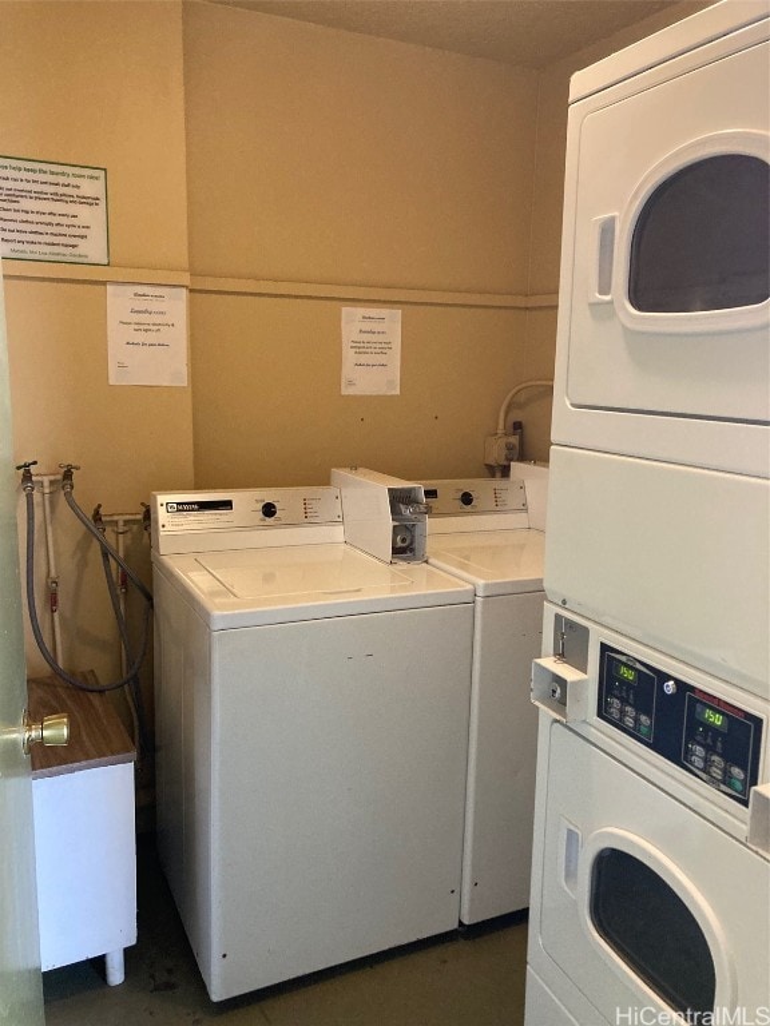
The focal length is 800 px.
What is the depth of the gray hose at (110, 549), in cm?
216.0
